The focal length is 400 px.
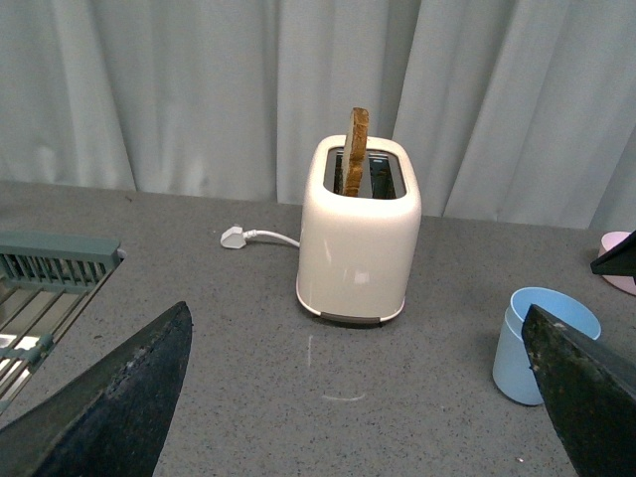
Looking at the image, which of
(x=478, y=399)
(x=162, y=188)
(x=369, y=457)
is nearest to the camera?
(x=369, y=457)

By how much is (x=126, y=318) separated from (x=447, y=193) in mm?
542

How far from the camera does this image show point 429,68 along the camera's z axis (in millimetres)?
568

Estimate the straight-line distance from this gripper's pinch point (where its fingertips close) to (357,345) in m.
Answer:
0.369

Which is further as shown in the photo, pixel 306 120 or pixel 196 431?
pixel 306 120

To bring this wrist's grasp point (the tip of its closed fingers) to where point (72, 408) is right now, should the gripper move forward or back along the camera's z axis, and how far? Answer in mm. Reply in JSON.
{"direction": "back", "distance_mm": 38}

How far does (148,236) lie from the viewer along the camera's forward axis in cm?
62.2

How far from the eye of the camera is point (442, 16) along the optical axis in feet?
1.746

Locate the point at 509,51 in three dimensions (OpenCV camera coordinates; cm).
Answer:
(26.5, -26.7, 54.3)

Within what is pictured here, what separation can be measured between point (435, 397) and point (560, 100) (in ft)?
1.604

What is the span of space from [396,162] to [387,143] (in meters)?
0.054

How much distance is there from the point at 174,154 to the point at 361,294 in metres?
0.461

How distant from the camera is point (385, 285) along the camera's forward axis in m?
0.440

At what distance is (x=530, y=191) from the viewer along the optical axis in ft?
2.239

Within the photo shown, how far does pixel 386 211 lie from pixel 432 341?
0.178m

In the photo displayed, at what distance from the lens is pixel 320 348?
448 mm

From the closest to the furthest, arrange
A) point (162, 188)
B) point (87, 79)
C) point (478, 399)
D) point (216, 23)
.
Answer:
1. point (478, 399)
2. point (216, 23)
3. point (87, 79)
4. point (162, 188)

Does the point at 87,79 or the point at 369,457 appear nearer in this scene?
the point at 369,457

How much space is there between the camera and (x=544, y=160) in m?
0.649

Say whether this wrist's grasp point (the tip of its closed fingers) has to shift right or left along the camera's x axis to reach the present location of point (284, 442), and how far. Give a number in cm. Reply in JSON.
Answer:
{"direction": "left", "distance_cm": 4.0}

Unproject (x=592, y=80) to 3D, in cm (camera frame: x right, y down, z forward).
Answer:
(40.5, -24.0, 57.7)

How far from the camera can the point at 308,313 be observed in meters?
0.492

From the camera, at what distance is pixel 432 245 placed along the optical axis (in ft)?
2.107

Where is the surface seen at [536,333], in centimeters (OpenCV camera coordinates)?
(5.2, 2.1, 9.4)

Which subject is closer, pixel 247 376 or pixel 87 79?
pixel 247 376

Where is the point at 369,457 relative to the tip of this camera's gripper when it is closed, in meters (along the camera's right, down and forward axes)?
(0.035, 0.170, 0.246)

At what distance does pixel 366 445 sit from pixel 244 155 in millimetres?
504
